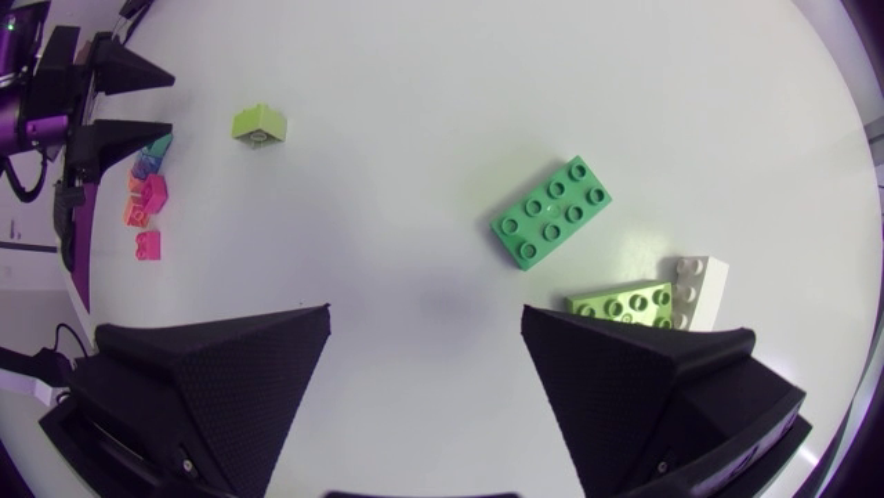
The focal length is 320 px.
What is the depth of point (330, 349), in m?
0.19
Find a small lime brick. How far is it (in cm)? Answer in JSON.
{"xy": [258, 125], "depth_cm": 18.6}
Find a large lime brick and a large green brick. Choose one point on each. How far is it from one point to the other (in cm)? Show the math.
Large lime brick: pixel (625, 300), depth ≈ 14.0 cm
Large green brick: pixel (554, 209), depth ≈ 15.5 cm
Gap in the image plane ≈ 6.1 cm
Depth gap = 15.5 - 14.0 = 1.5 cm
Straight-line distance = √(gap in the image plane² + depth gap²) = √(6.1² + 1.5²) = 6.3 cm
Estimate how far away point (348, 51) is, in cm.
21.0
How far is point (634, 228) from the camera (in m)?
0.16
